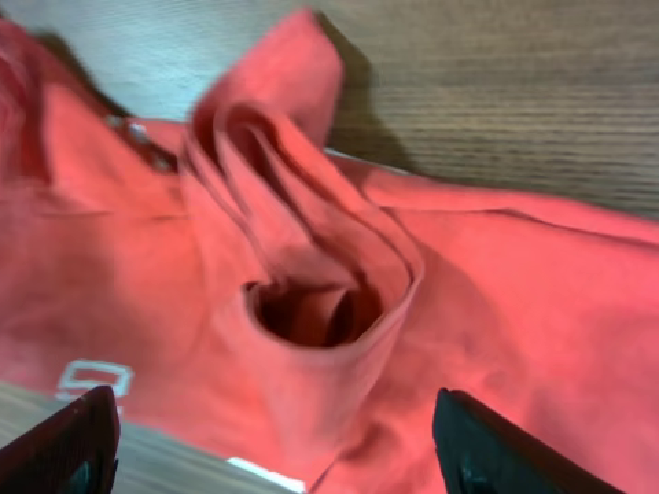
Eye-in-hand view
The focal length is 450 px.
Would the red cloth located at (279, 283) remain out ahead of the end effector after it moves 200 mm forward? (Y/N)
N.
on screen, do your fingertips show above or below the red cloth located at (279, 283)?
Below.
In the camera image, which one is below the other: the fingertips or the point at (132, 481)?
The point at (132, 481).
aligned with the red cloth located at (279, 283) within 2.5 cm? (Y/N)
Y.
